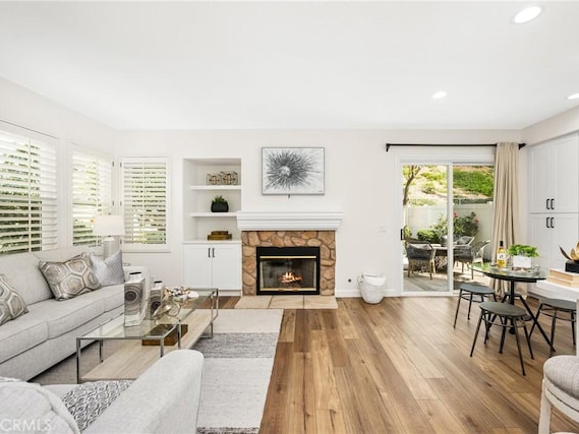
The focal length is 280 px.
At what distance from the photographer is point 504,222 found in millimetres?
4189

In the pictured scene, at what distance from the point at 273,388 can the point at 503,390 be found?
1.67 metres

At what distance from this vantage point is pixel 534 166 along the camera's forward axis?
4.14 metres

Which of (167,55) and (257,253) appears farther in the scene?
(257,253)

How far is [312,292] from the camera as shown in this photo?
4.46 m

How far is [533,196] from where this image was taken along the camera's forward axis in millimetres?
4150

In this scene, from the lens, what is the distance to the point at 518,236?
420 centimetres

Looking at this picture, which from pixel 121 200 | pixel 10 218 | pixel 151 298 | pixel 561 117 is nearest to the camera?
pixel 151 298

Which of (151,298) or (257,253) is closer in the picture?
(151,298)

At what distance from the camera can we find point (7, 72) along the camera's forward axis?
2859mm

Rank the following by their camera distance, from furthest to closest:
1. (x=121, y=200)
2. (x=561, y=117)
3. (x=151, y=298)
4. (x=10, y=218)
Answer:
(x=121, y=200) > (x=561, y=117) > (x=10, y=218) > (x=151, y=298)

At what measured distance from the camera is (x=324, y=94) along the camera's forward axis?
10.4 feet

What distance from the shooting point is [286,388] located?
2.04 metres

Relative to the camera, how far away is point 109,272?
3374 mm

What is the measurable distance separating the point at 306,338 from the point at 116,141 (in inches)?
166

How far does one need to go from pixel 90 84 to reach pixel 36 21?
1.01 meters

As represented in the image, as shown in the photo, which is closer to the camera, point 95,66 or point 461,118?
point 95,66

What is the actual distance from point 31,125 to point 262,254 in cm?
317

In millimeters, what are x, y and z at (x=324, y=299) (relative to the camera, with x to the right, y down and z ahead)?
(540, 1262, 4263)

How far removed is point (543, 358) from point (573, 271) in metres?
1.35

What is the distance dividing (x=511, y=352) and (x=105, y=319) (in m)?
3.92

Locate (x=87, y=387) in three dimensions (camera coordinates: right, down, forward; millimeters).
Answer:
(-851, 722, 1227)

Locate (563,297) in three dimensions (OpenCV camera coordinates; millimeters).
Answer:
(3718, 1091, 3610)
